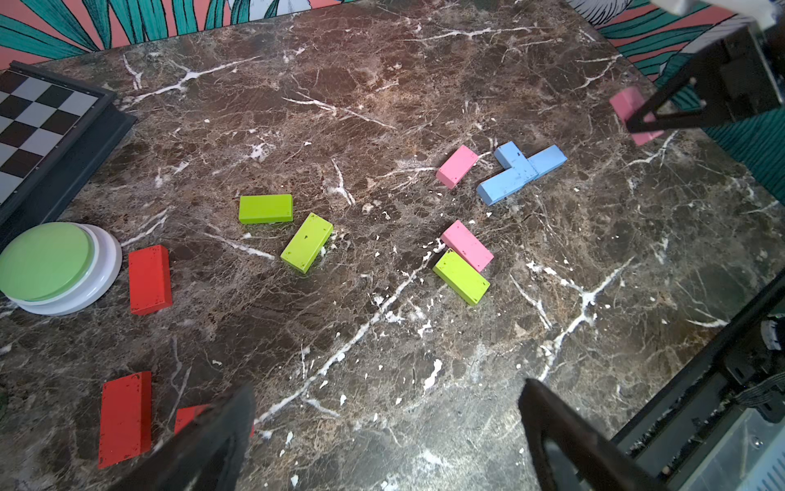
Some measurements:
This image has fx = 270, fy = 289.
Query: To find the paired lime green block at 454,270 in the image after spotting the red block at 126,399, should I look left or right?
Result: Right
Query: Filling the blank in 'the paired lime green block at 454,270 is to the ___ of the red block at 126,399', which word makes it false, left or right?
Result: Left
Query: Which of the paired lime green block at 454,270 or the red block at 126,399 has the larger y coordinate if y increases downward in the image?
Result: The red block
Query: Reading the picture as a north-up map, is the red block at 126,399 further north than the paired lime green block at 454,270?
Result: No
